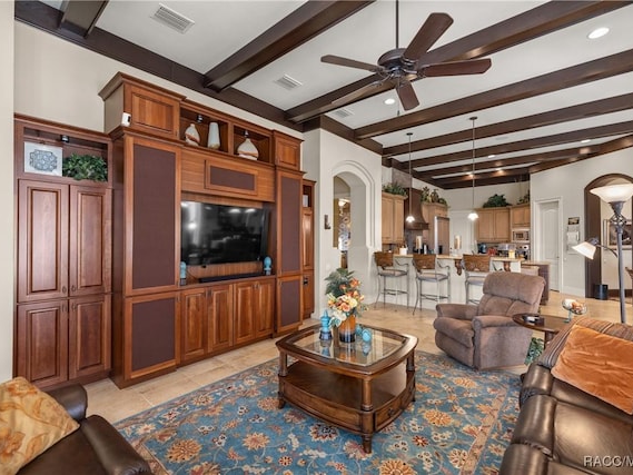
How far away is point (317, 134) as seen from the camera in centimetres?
547

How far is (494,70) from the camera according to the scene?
400 cm

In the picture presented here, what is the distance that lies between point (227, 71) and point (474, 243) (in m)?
9.88

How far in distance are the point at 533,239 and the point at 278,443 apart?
30.7ft

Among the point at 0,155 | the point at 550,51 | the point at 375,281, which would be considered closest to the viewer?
the point at 0,155

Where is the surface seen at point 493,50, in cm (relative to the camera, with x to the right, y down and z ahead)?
(184, -195, 321)

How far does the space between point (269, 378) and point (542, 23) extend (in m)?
4.26

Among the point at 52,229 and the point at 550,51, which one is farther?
the point at 550,51

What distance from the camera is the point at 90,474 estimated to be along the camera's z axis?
124 centimetres

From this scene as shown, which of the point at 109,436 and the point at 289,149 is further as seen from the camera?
the point at 289,149

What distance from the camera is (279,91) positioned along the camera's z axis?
181 inches

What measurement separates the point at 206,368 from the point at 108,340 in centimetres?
103

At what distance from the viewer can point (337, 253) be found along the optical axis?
5963 mm

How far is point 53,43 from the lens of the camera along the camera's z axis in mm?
2965

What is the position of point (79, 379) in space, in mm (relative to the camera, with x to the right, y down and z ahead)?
(-2298, 1380, 2908)

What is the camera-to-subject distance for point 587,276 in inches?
296

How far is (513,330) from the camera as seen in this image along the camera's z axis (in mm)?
3343

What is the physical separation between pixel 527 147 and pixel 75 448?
8.39 meters

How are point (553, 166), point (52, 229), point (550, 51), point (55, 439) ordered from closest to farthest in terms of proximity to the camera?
1. point (55, 439)
2. point (52, 229)
3. point (550, 51)
4. point (553, 166)

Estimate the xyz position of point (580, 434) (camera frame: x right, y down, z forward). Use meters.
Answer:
(1.34, 1.00, 1.58)

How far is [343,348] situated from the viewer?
263 centimetres

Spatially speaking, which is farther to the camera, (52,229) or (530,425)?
(52,229)

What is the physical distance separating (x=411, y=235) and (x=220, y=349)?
6.42 m
